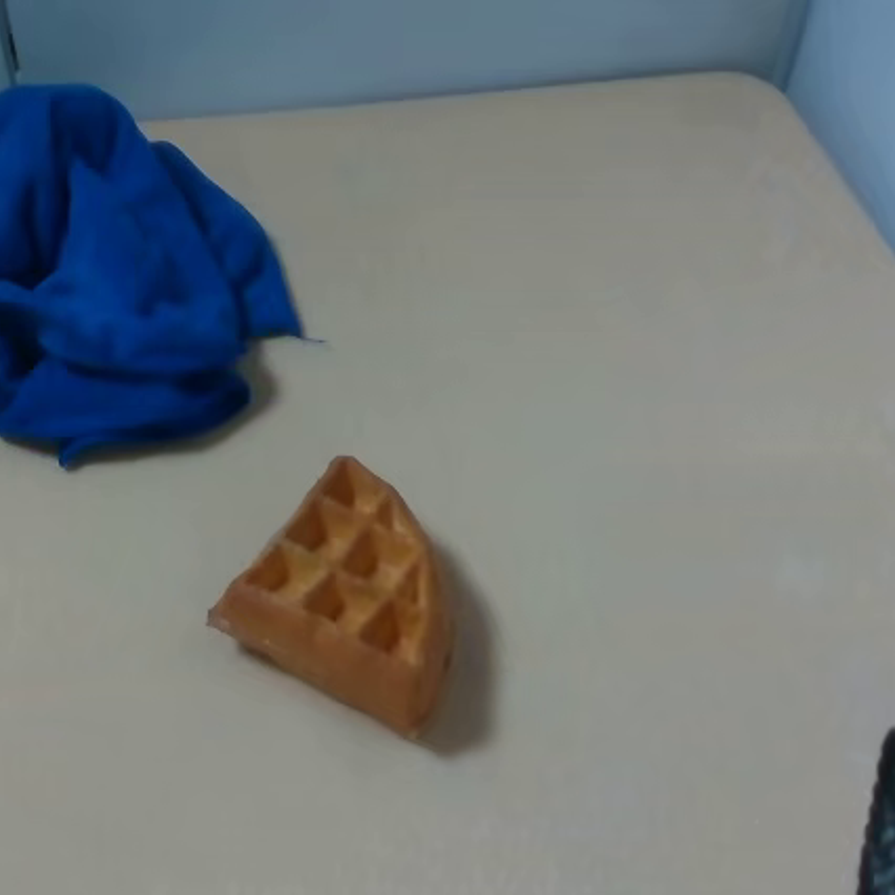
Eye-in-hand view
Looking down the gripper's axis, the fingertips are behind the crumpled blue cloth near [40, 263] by 430 millimeters.
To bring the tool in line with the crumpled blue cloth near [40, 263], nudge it left.
